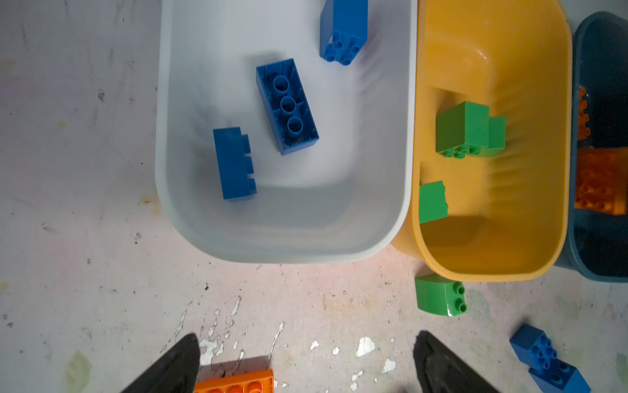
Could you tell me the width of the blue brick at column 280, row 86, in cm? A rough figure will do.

about 3 cm

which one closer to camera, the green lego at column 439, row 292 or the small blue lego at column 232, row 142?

the small blue lego

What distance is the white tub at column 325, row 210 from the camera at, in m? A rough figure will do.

about 0.21 m

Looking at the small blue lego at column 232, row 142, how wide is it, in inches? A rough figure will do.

about 1 in

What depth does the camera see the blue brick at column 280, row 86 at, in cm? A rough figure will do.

about 18 cm

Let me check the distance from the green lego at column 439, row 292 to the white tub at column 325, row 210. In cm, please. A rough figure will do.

about 13 cm

